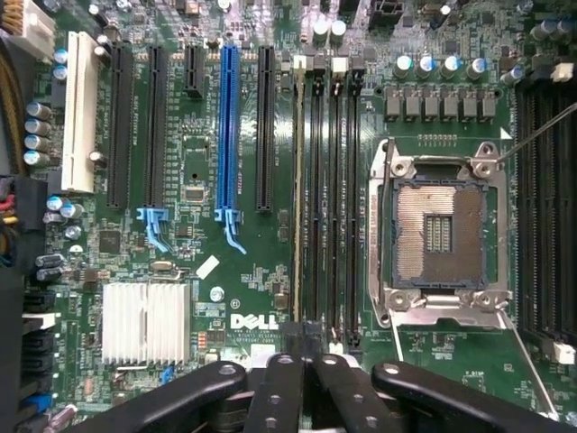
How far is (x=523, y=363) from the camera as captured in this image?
191 mm

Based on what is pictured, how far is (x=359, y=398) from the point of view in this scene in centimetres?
8.6

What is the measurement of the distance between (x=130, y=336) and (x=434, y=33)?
23.7 centimetres

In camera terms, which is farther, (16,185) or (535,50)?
(535,50)

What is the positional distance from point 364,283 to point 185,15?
0.183 meters

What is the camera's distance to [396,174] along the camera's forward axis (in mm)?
190

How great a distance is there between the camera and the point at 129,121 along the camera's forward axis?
199 mm

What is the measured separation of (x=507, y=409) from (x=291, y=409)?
5.0cm

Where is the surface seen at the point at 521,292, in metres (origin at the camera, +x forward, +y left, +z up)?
(0.190, -0.126, -0.039)

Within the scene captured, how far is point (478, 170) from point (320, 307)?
11.2 centimetres

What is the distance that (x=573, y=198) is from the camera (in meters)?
0.193

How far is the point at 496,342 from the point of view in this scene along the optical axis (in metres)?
0.192

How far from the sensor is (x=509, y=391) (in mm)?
191

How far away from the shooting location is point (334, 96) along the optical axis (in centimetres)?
19.5

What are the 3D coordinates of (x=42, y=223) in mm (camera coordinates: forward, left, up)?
(193, 134, -1)

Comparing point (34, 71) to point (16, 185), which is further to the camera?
point (34, 71)

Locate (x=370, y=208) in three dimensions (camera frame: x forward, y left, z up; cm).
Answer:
(19.5, -4.6, 0.7)

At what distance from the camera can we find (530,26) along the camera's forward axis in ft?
0.655

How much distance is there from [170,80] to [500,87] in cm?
18.7

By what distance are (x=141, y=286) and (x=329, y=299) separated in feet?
0.332
